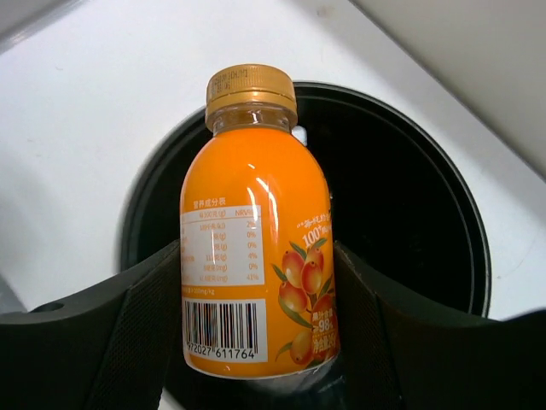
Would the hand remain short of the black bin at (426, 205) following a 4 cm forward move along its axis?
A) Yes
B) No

A

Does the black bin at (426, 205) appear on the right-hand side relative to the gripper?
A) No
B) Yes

B

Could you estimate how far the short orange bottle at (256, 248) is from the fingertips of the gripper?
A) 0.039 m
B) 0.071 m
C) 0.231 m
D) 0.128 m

A

